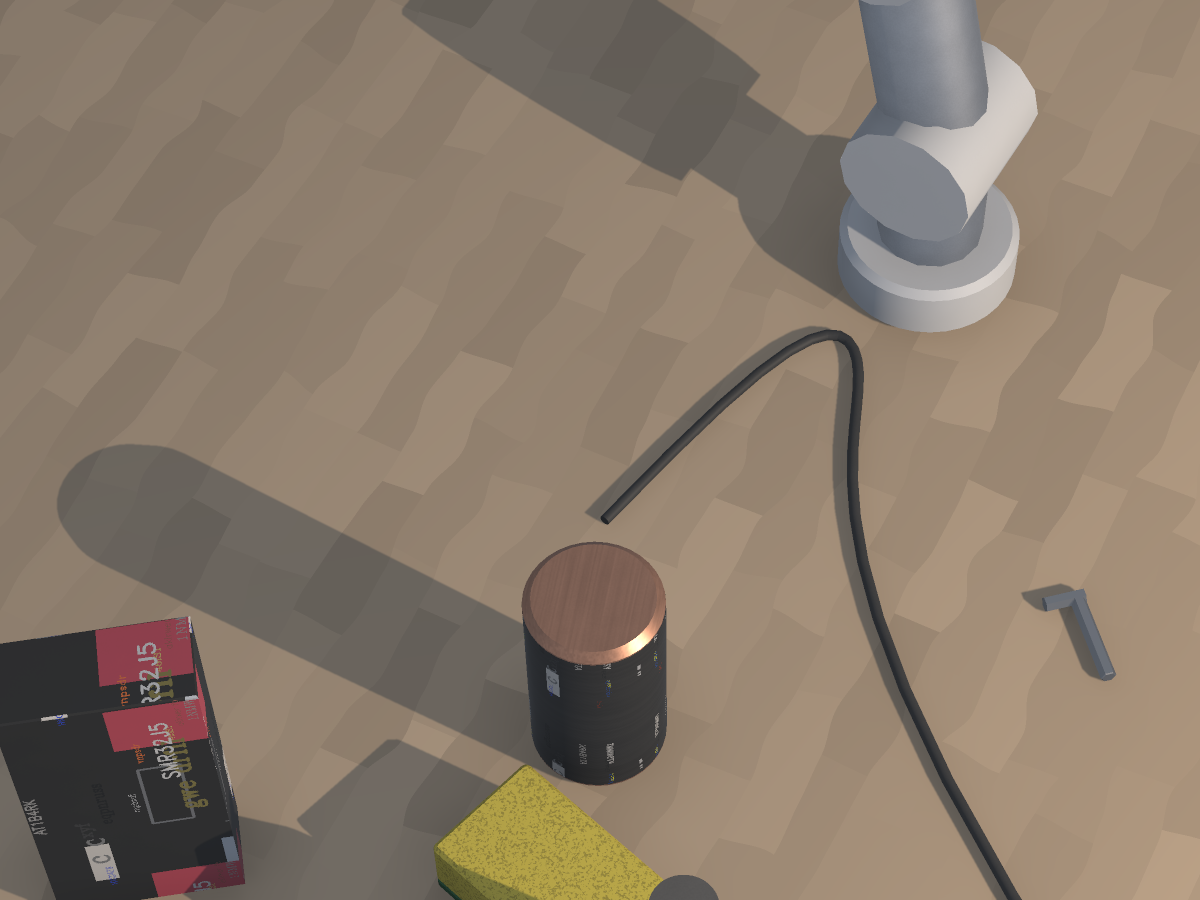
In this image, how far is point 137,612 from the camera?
5.077ft

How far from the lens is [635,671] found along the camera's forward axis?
140.4 cm

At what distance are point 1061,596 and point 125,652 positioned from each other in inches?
18.94

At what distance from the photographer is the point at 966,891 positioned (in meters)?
1.450

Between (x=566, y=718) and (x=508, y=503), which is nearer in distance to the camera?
(x=566, y=718)

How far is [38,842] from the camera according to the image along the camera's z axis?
54.92 inches

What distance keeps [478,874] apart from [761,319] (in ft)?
1.237

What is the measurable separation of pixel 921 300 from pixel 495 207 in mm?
246

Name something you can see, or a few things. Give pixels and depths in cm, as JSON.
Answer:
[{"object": "hex key", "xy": [1085, 626], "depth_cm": 152.4}]

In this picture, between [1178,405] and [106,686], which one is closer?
[106,686]

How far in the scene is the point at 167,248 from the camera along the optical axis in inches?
66.18

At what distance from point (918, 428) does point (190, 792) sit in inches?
17.54

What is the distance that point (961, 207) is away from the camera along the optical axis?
1543mm

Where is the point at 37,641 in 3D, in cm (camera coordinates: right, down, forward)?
(-24.3, 8.3, 133.2)

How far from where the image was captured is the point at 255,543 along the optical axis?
61.80 inches

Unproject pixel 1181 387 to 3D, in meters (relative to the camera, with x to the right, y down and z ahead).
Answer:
(0.305, -0.033, 1.614)

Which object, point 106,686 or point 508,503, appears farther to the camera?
point 508,503

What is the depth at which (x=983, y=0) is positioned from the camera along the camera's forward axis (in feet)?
5.817
